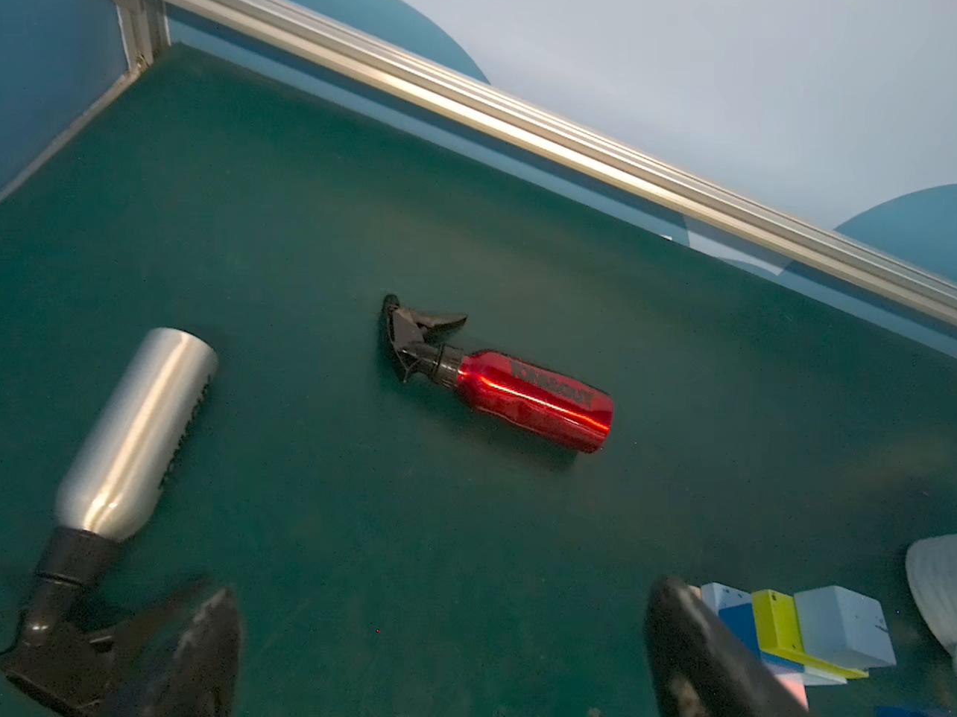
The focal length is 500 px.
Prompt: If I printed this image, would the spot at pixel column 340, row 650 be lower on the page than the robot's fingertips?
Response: yes

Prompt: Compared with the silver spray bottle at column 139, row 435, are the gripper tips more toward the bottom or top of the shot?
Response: bottom

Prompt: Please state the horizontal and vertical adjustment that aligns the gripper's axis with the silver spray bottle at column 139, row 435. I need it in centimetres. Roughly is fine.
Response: left 16cm, down 9cm

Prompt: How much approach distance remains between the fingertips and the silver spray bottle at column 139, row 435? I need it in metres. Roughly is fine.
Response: 0.16m

